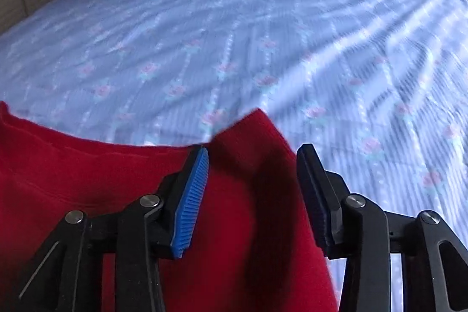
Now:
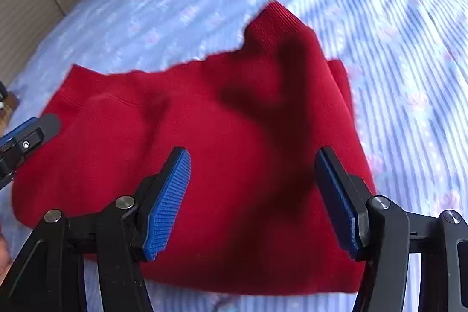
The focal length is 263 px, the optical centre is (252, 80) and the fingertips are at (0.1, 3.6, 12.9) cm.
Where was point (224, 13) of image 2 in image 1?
[188, 82]
